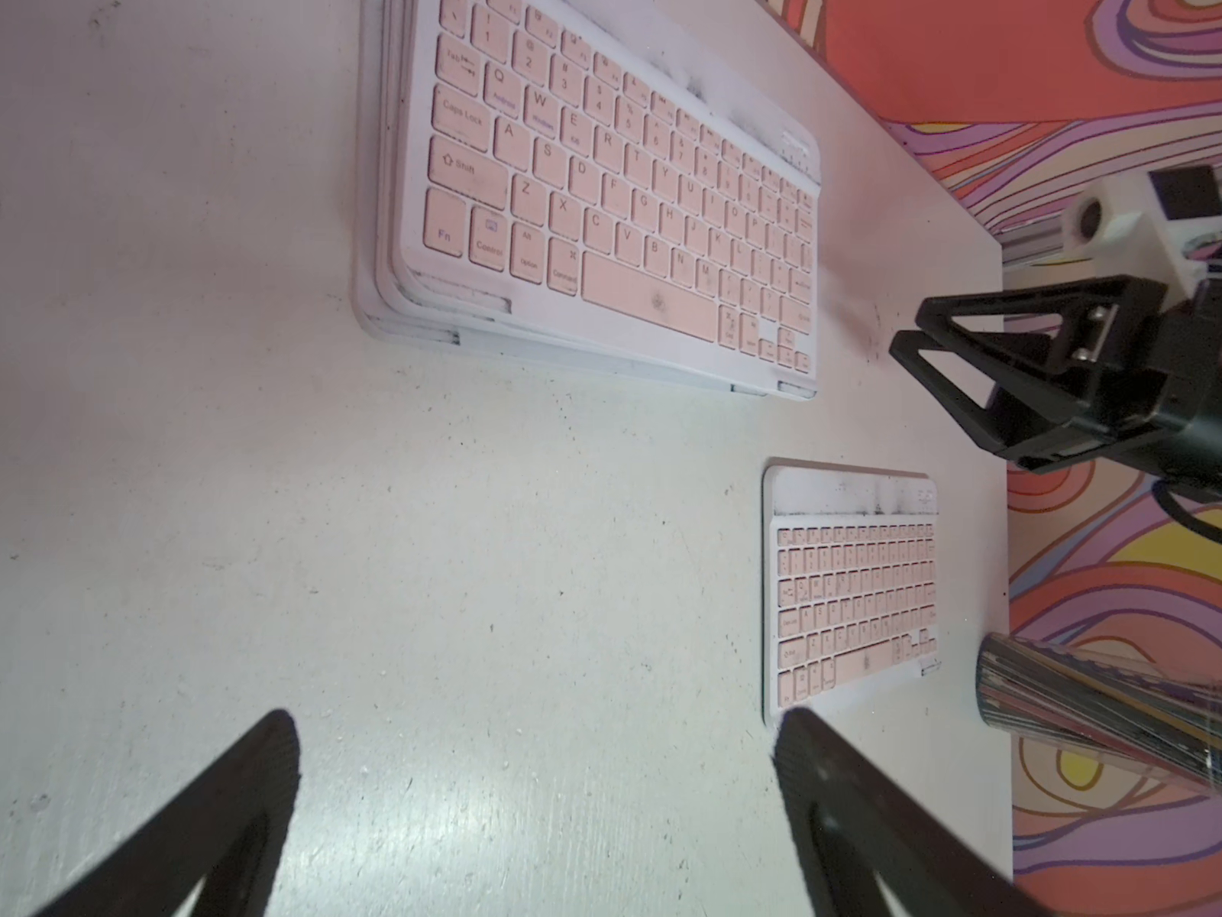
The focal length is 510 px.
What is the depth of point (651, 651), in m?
0.256
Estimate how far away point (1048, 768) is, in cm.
54.8
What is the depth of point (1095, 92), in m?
0.427
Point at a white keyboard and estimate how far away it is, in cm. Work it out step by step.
Pixel: (592, 221)
Edge pixels: (570, 347), (630, 52)
Size in pixels = sqrt((630 - 570)^2 + (347 - 52)^2) = 301 px
Actual size: about 12.6 cm
Depth = focal length * actual size / size in pixels = 510 * 12.6 / 301 = 21.3 cm
